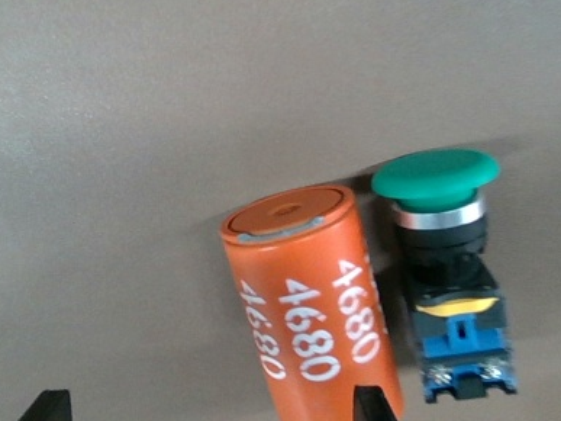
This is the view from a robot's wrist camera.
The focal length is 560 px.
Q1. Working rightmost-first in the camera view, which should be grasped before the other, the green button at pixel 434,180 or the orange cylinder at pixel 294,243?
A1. the green button

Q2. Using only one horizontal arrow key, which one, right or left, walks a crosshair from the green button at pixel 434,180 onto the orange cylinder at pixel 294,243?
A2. left

